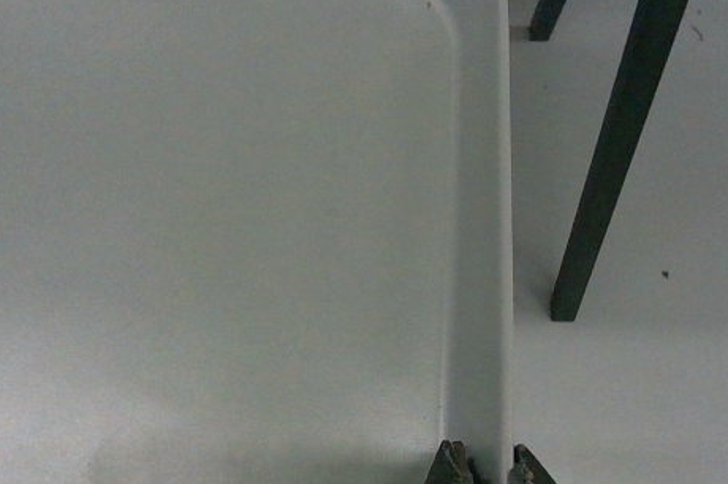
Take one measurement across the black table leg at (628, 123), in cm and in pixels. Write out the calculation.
True size: about 4.2 cm
Edge pixels: (605, 115), (642, 128)
Size in pixels = sqrt((642 - 605)^2 + (128 - 115)^2) = 39 px
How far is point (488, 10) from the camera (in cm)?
12.9
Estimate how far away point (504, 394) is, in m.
0.091
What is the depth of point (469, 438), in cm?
9.2
